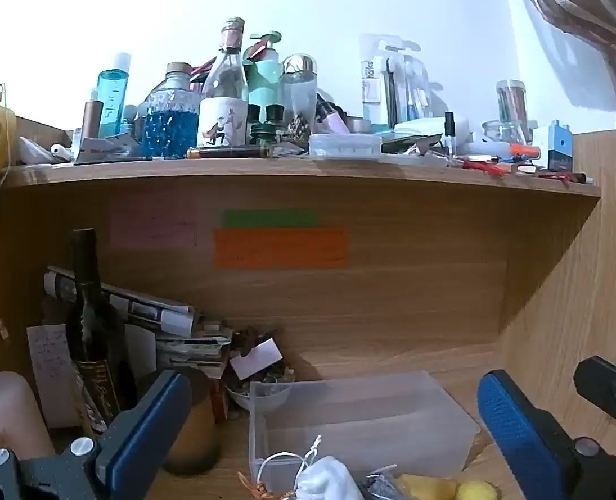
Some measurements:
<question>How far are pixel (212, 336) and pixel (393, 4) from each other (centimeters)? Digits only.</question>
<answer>60.0</answer>
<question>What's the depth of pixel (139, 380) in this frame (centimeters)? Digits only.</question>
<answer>34.5</answer>
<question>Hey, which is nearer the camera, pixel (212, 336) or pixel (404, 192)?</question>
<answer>pixel (212, 336)</answer>
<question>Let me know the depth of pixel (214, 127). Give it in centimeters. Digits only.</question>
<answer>30.4</answer>
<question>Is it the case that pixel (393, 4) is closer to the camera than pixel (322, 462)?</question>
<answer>No.</answer>
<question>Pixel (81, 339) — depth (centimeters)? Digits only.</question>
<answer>27.7</answer>
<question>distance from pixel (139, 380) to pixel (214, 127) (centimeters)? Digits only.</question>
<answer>28.6</answer>
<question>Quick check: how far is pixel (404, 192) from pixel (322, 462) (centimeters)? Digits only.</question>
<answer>40.4</answer>
